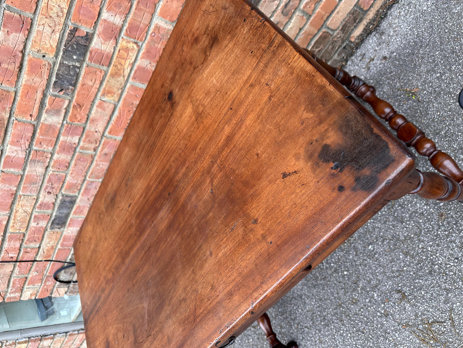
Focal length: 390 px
Pick the farther one: the painted brick located at (32, 88) or point (295, 227).
the painted brick located at (32, 88)
Report the depth value at point (432, 115).
1.34 m
How distant is point (39, 125) from the painted brick located at (32, 88)?
0.13 m
Now find how far point (432, 115) is from point (295, 227).
0.87 m
